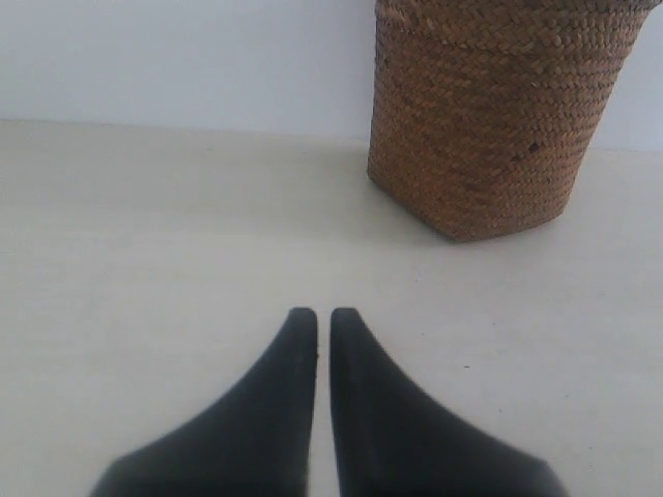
what is distance of the wicker basket at (x=492, y=118) to the camera
Reply in plain English.
I'd say 42.0 cm.
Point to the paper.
The camera can't see the paper from here.
